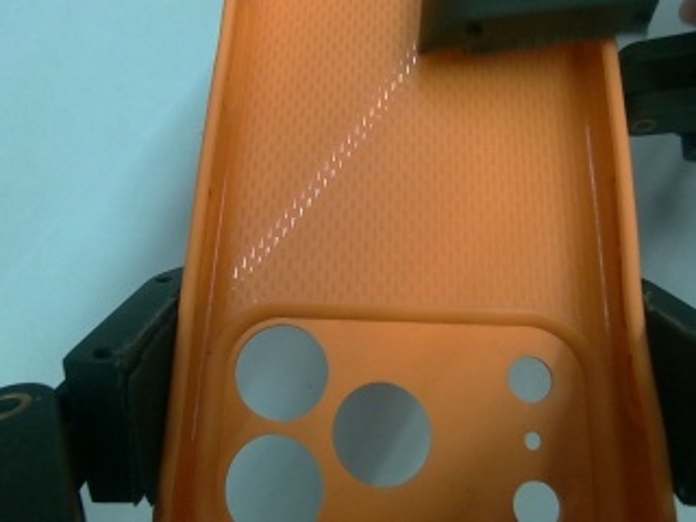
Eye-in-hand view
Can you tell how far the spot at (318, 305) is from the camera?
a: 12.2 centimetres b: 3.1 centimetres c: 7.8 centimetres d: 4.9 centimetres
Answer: c
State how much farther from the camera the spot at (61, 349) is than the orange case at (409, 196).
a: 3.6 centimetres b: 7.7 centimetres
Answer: b
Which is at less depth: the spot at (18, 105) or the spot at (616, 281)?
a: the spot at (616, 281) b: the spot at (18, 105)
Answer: a
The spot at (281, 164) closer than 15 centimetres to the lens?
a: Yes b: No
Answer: a
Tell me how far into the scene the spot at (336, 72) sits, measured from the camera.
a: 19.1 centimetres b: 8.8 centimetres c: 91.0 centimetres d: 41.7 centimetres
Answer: b
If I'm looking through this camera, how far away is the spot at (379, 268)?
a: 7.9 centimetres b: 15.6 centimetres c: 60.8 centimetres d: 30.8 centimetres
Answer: a
